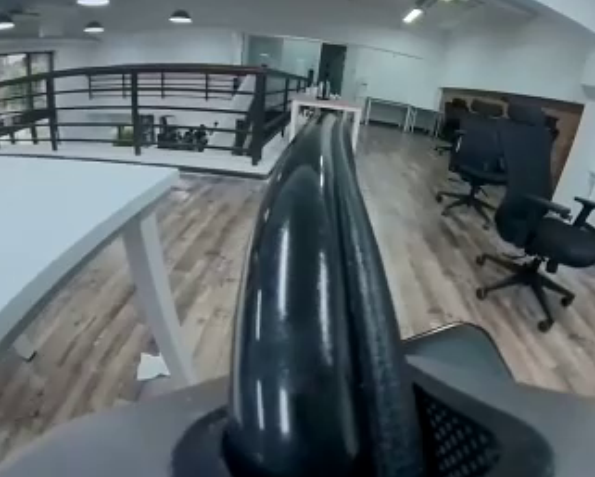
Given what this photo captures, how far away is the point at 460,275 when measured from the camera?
5.056ft

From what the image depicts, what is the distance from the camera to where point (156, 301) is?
1.945 ft

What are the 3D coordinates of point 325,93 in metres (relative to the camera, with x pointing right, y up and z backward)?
(0.283, 1.692, -3.026)

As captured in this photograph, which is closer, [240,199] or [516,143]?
[516,143]

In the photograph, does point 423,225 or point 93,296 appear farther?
point 423,225

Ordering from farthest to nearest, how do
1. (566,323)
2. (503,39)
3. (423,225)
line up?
(503,39) → (423,225) → (566,323)

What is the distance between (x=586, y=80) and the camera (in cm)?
184.8

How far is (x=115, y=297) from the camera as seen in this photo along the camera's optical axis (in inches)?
50.67

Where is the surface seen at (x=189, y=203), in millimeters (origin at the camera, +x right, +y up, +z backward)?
(-851, 268, -2192)

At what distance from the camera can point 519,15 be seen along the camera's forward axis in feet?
9.616

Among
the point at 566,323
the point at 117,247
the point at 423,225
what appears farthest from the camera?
the point at 423,225

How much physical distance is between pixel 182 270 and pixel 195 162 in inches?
66.64

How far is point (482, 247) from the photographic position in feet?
6.083

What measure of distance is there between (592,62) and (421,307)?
139.25 inches

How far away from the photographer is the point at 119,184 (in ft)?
1.438

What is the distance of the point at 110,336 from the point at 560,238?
2.123m

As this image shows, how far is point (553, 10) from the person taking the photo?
1.493 m

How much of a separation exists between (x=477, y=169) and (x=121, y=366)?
278.2 cm

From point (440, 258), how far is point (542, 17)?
14.470 ft

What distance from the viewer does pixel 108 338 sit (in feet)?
3.549

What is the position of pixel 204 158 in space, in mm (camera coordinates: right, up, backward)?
(-1010, 838, -2942)

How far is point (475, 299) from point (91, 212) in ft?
5.450

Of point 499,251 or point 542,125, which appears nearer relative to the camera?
point 542,125
